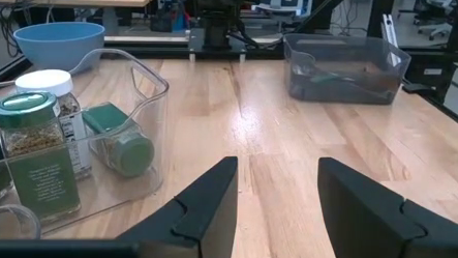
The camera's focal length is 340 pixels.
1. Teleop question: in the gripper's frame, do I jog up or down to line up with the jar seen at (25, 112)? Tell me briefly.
You'd move down.
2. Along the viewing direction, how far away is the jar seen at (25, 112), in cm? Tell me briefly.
Approximately 24.6cm.
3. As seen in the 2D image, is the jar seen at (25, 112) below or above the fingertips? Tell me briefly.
The jar seen at (25, 112) appears above the fingertips in the 2D image.
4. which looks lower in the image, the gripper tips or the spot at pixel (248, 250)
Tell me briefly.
In the image, the spot at pixel (248, 250) appears lower than the gripper tips.
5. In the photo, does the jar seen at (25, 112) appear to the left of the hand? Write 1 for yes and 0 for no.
1
